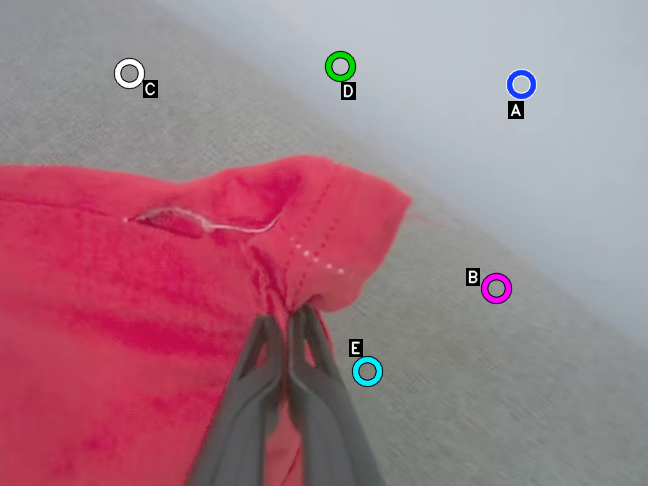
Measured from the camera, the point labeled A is 34 cm away.
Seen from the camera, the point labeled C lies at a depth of 32 cm.
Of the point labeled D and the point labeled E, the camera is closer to the point labeled E.
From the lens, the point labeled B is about 28 cm away.
